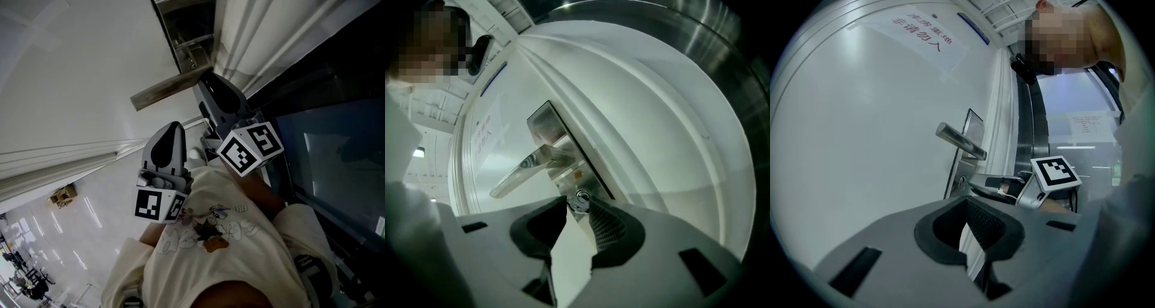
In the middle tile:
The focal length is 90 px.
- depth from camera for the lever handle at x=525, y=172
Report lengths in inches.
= 4.1
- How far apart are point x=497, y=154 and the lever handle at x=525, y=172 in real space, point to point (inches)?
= 8.7
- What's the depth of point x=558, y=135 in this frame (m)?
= 0.157
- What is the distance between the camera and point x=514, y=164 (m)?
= 0.200
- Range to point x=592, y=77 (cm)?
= 11.3
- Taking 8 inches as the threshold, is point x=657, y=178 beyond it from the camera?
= no
